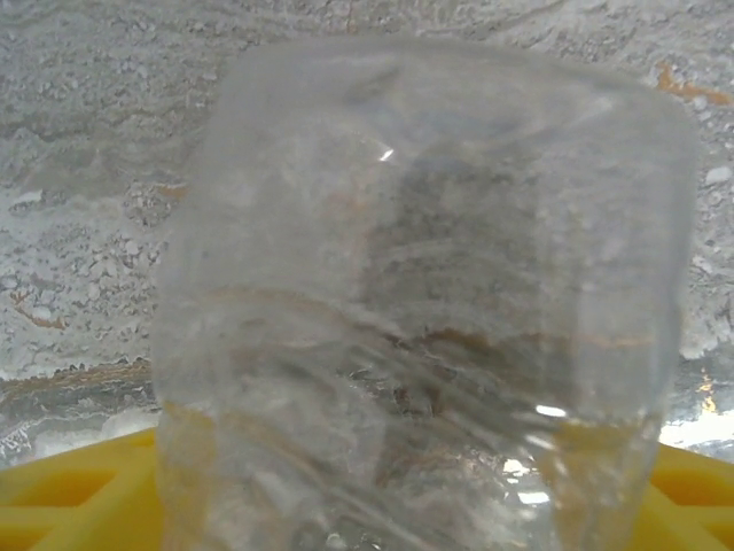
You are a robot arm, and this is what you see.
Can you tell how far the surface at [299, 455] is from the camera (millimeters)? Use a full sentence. Measured from the camera, the surface at [299, 455] is 110mm away.
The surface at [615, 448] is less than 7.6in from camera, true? yes
